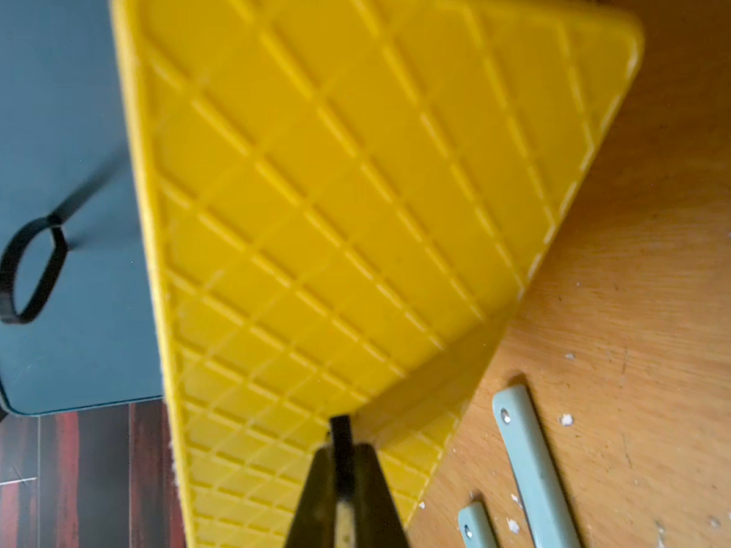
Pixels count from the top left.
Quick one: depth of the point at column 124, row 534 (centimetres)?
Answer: 60.9 centimetres.
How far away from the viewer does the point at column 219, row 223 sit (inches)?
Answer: 2.3 inches.
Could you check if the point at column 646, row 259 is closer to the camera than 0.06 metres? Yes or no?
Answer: No.
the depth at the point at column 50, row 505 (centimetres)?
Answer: 57.3 centimetres.
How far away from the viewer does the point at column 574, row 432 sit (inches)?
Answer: 6.8 inches.
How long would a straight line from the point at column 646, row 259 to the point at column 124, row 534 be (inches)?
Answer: 29.2 inches.
